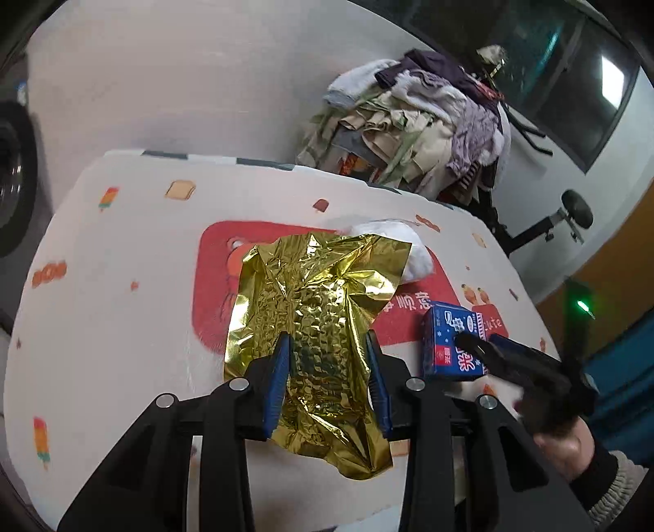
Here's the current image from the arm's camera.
| pixel (397, 168) camera distance (inches) | 29 |
| camera range to pixel (369, 104) (inches) | 30 |
| pixel (519, 409) depth from viewpoint (inches) | 11 |
| pixel (261, 127) distance from lens (inches) | 36 |
